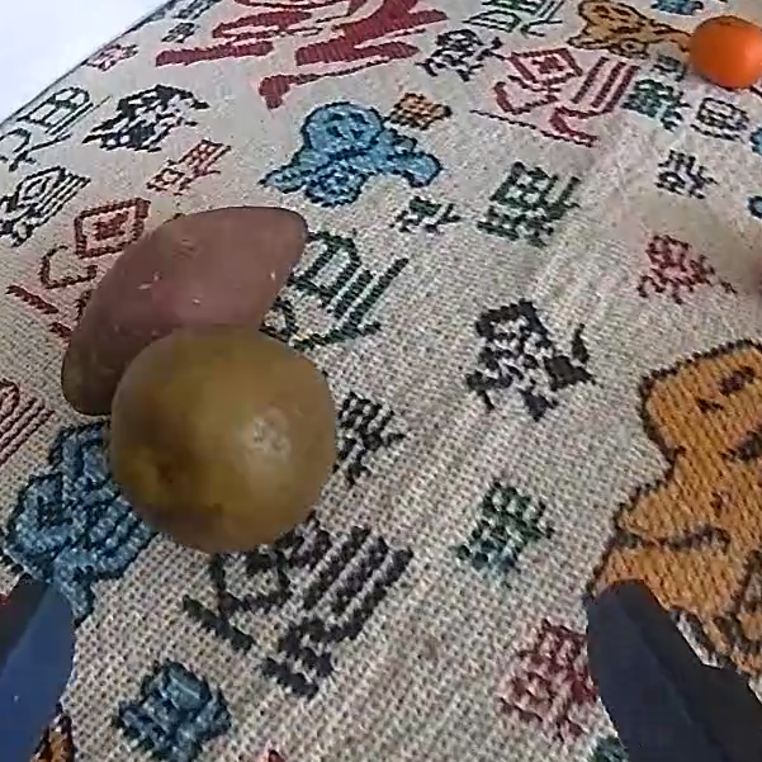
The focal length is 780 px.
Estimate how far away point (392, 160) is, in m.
0.260
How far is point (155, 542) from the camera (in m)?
0.180
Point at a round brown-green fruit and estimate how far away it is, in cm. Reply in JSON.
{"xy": [219, 416], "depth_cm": 14.7}
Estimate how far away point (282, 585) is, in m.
0.169
